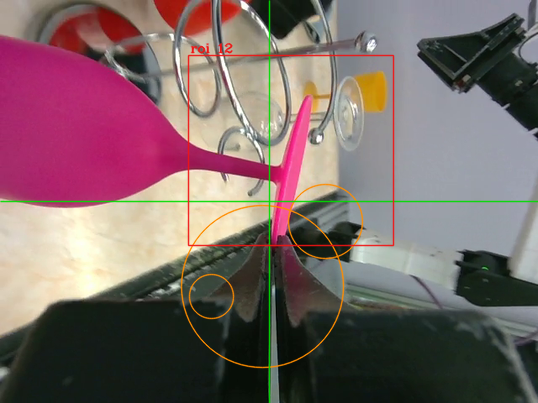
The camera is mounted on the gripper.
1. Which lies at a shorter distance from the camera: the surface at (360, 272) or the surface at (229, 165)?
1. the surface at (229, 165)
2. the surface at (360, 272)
1
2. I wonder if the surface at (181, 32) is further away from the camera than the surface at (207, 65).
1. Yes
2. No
2
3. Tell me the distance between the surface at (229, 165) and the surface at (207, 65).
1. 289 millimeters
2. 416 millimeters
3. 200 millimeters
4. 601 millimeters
3
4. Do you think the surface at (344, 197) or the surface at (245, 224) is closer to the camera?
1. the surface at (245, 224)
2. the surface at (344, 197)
1
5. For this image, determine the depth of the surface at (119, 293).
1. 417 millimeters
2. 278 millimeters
1
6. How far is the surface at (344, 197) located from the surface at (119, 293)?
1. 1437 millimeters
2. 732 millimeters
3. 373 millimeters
2
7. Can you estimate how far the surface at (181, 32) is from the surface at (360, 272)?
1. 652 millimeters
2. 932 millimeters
2
